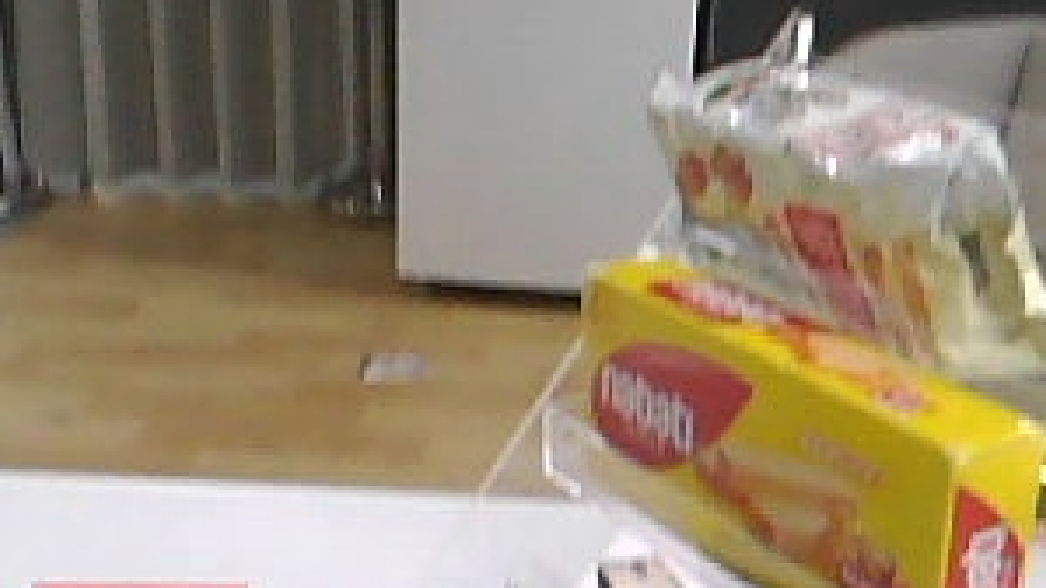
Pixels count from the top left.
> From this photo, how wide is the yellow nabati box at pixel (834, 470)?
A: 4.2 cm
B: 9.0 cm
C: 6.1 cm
B
